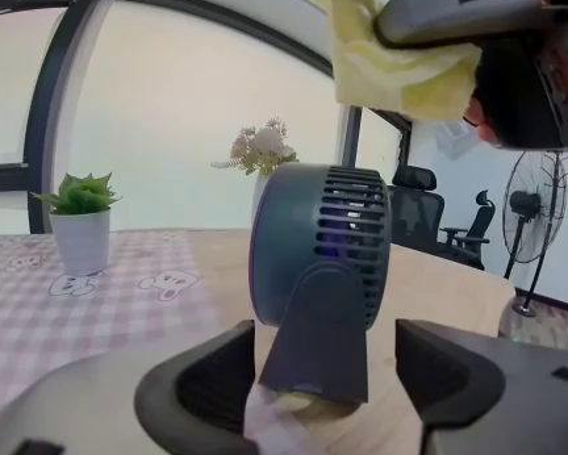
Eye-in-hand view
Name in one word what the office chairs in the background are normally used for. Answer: Sitting
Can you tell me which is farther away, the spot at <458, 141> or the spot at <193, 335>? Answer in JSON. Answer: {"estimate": "spot at <458, 141>"}
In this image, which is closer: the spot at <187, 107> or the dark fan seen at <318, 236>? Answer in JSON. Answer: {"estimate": "dark fan seen at <318, 236>"}
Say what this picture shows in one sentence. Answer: A robot gripper faces a dark, round, slotted device on a stand on a table, with a potted plant and flowers nearby.
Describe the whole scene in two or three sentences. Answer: A table partly covered by a pink and white checked cloth stands in a bright room with large, dark-framed windows. A dark cylindrical device with slots sits on it, near a green plant in a white pot and some pale flowers. Dark office chairs and a standing fan are in the background, and a yellow patterned item is held up at the top right.
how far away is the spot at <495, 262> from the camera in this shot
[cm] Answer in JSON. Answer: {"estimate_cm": 152.9}
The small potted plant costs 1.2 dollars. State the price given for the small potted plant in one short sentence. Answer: The small potted plant costs 1.2 dollars.
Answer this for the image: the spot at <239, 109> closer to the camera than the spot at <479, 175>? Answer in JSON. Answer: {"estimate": true}
